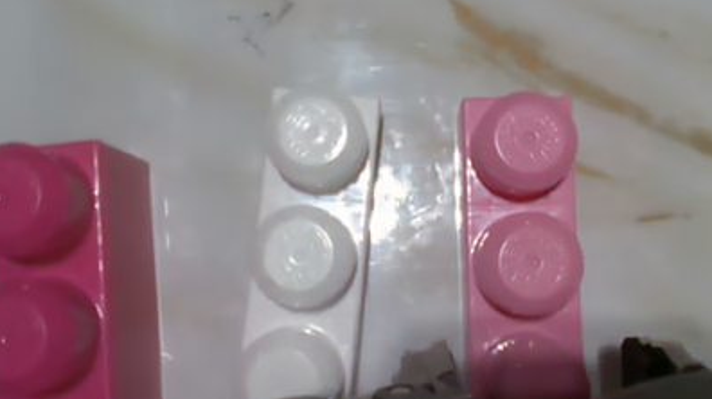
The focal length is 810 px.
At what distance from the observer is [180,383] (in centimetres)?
24.2

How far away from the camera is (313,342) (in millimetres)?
207

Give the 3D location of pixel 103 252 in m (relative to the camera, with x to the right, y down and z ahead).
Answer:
(-0.063, 0.013, 0.208)

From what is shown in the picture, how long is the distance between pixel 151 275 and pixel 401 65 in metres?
0.10

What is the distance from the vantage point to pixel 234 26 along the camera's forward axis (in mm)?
253

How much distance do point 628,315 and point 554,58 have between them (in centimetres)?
8.0

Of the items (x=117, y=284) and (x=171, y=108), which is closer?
(x=117, y=284)

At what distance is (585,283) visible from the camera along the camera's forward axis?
23.9 cm

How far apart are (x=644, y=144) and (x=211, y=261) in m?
0.14

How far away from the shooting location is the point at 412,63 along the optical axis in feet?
0.82

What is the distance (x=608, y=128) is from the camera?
244 millimetres

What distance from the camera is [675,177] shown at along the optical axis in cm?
24.1

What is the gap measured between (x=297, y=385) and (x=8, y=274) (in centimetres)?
7.6

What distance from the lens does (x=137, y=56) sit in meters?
0.25

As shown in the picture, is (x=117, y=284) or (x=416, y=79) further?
(x=416, y=79)

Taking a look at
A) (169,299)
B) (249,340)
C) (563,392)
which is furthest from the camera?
(169,299)

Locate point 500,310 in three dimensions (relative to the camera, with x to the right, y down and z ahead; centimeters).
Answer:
(3.9, 3.0, 21.6)

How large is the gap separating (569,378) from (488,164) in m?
0.06

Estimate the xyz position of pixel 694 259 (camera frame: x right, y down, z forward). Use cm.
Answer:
(10.1, 1.8, 23.8)

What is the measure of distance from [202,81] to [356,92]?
4.7 centimetres

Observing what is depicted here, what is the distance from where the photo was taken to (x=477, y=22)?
0.25 m

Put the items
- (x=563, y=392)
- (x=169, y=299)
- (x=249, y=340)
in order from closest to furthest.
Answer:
(x=563, y=392), (x=249, y=340), (x=169, y=299)

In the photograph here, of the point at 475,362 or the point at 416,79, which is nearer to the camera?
the point at 475,362
